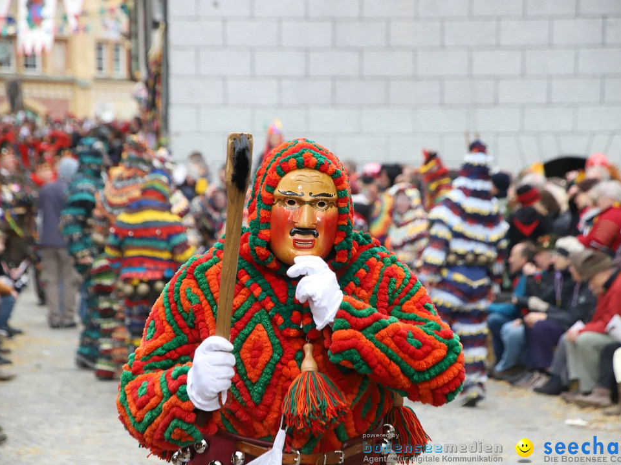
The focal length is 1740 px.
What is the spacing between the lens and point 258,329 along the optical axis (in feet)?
19.7

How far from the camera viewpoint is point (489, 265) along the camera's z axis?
15.9 m

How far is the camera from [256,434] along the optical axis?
5919 mm

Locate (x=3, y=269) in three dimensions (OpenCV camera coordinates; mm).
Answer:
(-3896, 472, 22138)

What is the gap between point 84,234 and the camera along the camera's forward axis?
19.7 m

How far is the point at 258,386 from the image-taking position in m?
5.87

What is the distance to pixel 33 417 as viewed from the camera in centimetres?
1445

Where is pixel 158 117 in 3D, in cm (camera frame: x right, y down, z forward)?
(-266, -202, 3063)

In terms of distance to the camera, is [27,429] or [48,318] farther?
[48,318]

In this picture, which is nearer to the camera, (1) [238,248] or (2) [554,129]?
(1) [238,248]

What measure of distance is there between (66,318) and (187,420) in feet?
64.2

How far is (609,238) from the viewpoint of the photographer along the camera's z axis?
17318 millimetres

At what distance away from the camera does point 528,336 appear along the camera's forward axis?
17727 mm

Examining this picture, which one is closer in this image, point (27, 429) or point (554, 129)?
point (27, 429)

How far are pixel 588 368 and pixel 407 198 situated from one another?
437 centimetres

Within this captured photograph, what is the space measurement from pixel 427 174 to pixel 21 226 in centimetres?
949

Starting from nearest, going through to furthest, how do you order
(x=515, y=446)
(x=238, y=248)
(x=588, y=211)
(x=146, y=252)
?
(x=238, y=248), (x=515, y=446), (x=146, y=252), (x=588, y=211)

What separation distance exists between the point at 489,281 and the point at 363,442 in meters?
10.0

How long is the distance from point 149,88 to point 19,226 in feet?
24.0

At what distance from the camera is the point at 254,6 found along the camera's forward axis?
85.7 ft

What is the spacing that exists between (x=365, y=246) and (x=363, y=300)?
0.36m

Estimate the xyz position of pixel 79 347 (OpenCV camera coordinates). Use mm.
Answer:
(-2485, 1244, 18790)

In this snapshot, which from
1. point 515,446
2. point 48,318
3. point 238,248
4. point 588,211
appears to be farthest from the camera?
point 48,318
